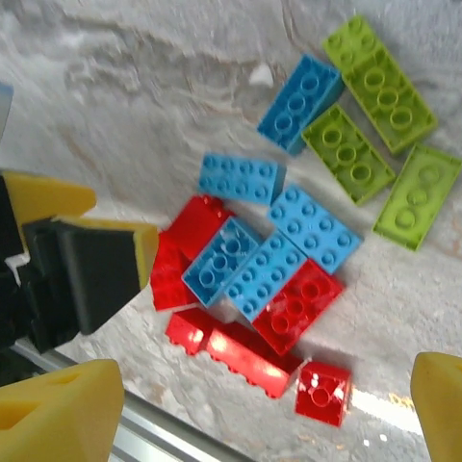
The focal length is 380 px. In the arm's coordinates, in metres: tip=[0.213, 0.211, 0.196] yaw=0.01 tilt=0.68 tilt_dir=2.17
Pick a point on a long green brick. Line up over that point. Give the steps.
Long green brick: at (358, 167)
Spot straight below the gripper: (372, 306)
Gap right in the image ~ -0.001 m
Gap up in the image ~ 0.092 m
Image right, in the arm's axes = (cos(yaw), sin(yaw)) = (cos(0.01), sin(0.01)) = (1.000, 0.010)
Image up, in the arm's axes = (-sin(yaw), cos(yaw)) = (-0.010, 1.000)
Move = gap right * image right + gap up * image up = -0.001 * (1.000, 0.010) + 0.092 * (-0.010, 1.000) = (-0.002, 0.092) m
Goal = tip + move = (0.213, 0.211) + (-0.002, 0.092) = (0.211, 0.303) m
Length of the move = sqrt((-0.002)**2 + 0.092**2) = 0.092 m
Already lined up (within 0.02 m)? 0.092 >= 0.02, so no
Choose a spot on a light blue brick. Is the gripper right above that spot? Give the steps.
Light blue brick: at (315, 86)
Spot straight below the gripper: (372, 306)
Gap right in the image ~ -0.028 m
Gap up in the image ~ 0.154 m
Image right, in the arm's axes = (cos(yaw), sin(yaw)) = (cos(0.01), sin(0.01)) = (1.000, 0.010)
Image up, in the arm's axes = (-sin(yaw), cos(yaw)) = (-0.010, 1.000)
Move = gap right * image right + gap up * image up = -0.028 * (1.000, 0.010) + 0.154 * (-0.010, 1.000) = (-0.030, 0.154) m
Goal = tip + move = (0.213, 0.211) + (-0.030, 0.154) = (0.183, 0.365) m
Length of the move = sqrt((-0.030)**2 + 0.154**2) = 0.157 m
Lined up (within 0.02 m)? 0.157 >= 0.02, so no
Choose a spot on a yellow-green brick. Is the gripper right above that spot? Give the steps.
Yellow-green brick: at (390, 100)
Spot straight below the gripper: (372, 306)
Gap right in the image ~ 0.021 m
Gap up in the image ~ 0.135 m
Image right, in the arm's axes = (cos(yaw), sin(yaw)) = (cos(0.01), sin(0.01)) = (1.000, 0.010)
Image up, in the arm's axes = (-sin(yaw), cos(yaw)) = (-0.010, 1.000)
Move = gap right * image right + gap up * image up = 0.021 * (1.000, 0.010) + 0.135 * (-0.010, 1.000) = (0.020, 0.135) m
Goal = tip + move = (0.213, 0.211) + (0.020, 0.135) = (0.233, 0.346) m
Length of the move = sqrt(0.020**2 + 0.135**2) = 0.136 m
Lined up (within 0.02 m)? 0.136 >= 0.02, so no
